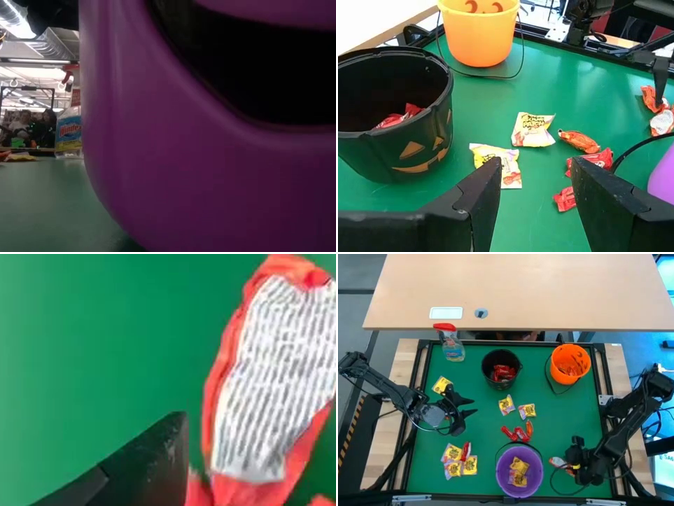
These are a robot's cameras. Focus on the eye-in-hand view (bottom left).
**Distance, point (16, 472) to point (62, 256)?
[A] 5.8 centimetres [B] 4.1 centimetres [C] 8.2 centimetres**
C

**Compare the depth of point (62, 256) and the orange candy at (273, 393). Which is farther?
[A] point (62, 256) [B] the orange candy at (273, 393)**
A

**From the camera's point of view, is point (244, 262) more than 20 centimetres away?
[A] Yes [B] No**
B

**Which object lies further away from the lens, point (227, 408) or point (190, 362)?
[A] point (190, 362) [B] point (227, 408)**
A

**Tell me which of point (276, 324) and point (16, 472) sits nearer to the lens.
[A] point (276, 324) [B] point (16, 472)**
A

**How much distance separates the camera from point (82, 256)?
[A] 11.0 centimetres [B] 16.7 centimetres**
B

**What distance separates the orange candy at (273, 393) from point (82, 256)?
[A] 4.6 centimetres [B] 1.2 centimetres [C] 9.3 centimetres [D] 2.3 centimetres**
C

